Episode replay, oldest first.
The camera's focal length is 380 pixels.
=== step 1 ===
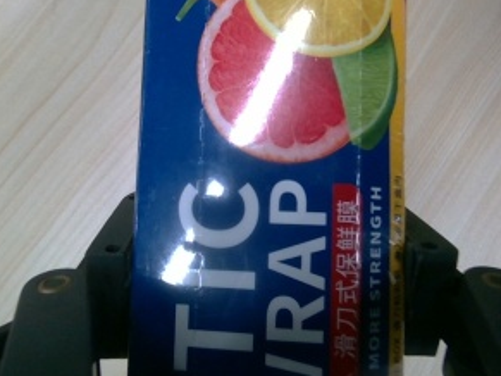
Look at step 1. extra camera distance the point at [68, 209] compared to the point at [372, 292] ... 148 millimetres
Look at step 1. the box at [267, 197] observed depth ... 73 millimetres
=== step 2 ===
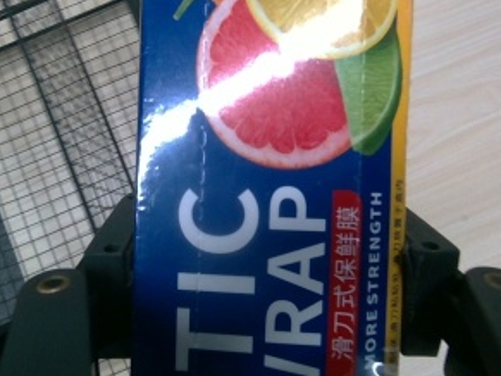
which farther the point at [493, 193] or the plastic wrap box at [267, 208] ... the point at [493, 193]
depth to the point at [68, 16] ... 356 millimetres
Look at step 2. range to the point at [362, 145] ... 71 millimetres
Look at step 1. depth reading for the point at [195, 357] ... 70 millimetres
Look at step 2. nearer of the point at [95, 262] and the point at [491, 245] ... the point at [95, 262]
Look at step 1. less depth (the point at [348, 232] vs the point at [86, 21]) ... the point at [348, 232]
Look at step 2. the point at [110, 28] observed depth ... 361 millimetres
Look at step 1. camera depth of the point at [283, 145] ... 73 millimetres
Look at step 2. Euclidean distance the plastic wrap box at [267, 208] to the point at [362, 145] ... 21 millimetres
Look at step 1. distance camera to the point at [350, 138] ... 74 millimetres
